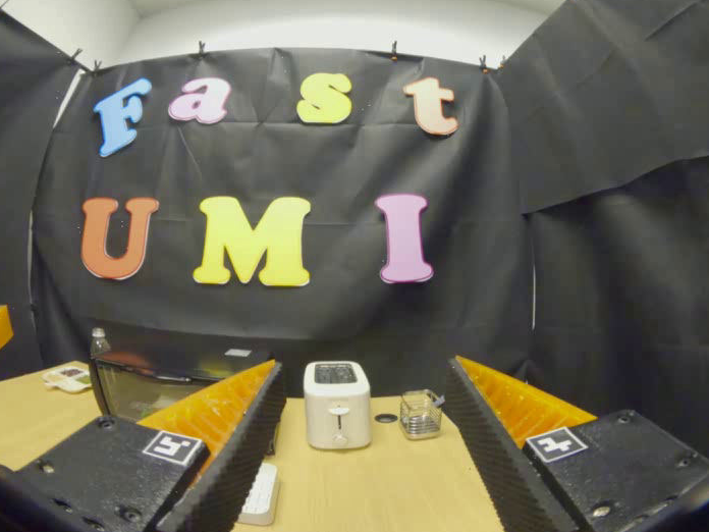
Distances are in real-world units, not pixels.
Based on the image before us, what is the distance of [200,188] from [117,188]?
0.340 m

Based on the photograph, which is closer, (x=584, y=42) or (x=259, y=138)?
(x=584, y=42)

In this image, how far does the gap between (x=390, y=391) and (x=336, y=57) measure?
1.402 meters

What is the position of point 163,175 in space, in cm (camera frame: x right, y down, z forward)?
(-65.4, -33.4, 93.8)

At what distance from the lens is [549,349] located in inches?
34.55

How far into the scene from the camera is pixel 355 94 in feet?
3.453

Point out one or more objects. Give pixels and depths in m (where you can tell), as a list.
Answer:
- small clear container (422, 413)
- white two-slot toaster (338, 406): 0.562 m

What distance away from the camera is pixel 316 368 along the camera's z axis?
729mm

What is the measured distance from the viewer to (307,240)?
0.995m

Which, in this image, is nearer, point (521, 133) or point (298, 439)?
point (298, 439)

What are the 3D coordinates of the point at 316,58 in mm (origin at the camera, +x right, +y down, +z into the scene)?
(-152, -922, 1043)

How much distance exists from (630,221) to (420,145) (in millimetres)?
737

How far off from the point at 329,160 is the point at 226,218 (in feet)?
1.320

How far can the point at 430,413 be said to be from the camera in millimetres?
618

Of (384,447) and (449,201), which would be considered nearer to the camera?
(384,447)

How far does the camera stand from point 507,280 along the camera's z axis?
1.011 meters

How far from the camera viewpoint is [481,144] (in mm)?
1048

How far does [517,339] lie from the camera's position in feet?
3.265
